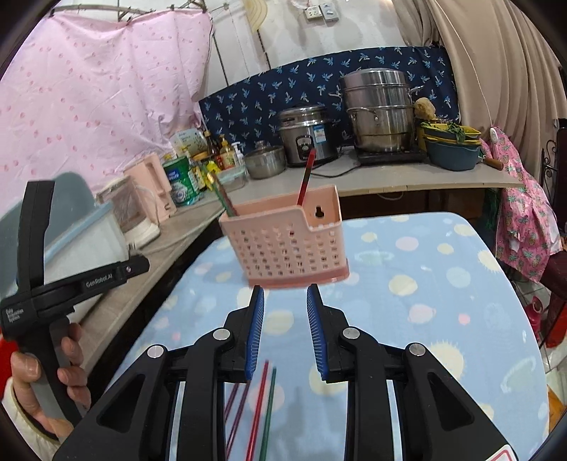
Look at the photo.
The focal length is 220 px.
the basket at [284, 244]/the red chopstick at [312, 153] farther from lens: basket
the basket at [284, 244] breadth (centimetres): 17.8
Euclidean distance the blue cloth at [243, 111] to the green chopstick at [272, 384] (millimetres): 1258
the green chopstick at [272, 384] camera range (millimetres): 228
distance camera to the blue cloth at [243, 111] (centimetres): 108.0
